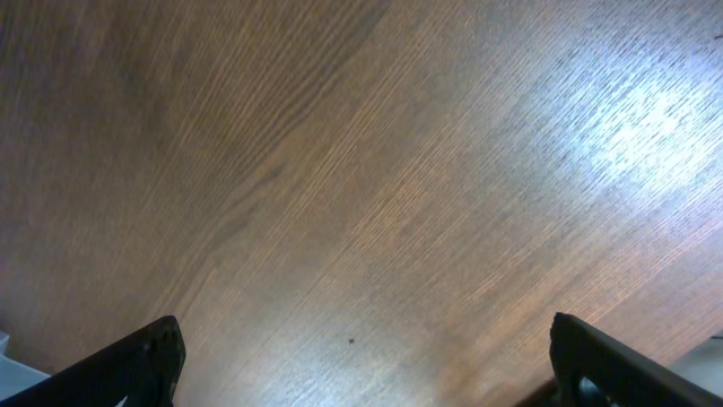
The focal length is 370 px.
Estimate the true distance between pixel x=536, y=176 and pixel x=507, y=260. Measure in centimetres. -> 7.0 centimetres
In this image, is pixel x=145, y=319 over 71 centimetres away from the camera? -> nope
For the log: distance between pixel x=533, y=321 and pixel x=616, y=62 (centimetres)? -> 20.7 centimetres
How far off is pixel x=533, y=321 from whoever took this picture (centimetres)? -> 31.1 centimetres
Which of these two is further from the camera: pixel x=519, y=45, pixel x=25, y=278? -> pixel x=25, y=278
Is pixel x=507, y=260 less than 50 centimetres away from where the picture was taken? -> yep
